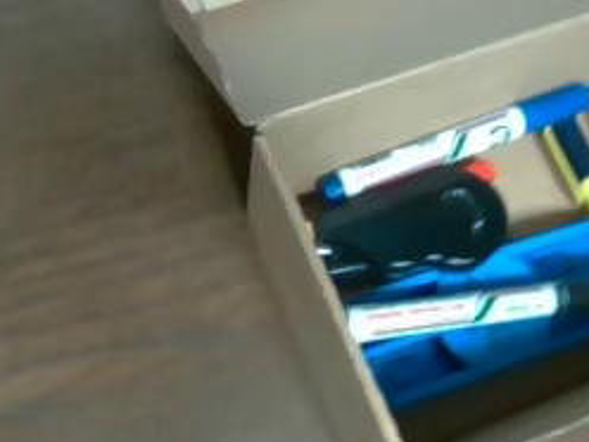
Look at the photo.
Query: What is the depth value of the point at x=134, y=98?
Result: 383 mm.
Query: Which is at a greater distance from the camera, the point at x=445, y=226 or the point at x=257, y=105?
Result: The point at x=445, y=226.
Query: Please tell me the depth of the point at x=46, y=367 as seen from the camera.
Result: 341 mm.
